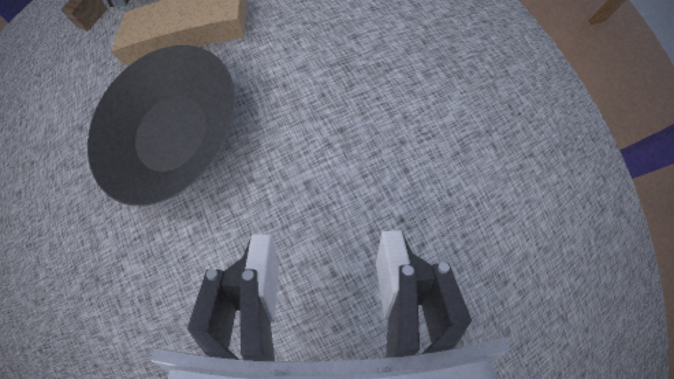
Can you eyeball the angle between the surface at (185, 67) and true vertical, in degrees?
48

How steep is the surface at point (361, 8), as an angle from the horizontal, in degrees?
0

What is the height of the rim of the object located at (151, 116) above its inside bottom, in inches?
1.1

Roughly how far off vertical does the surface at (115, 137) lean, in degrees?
48

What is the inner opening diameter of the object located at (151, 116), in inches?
5.1

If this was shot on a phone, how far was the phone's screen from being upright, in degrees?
77

